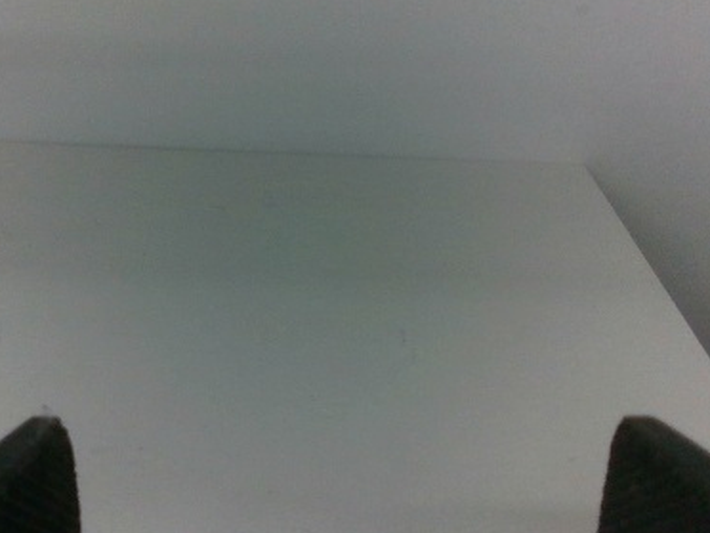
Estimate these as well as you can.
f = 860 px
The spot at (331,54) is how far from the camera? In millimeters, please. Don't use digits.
six hundred eleven millimetres
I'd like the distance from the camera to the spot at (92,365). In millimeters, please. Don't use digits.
four hundred one millimetres
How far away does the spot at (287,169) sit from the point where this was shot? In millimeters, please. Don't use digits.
six hundred twenty-four millimetres
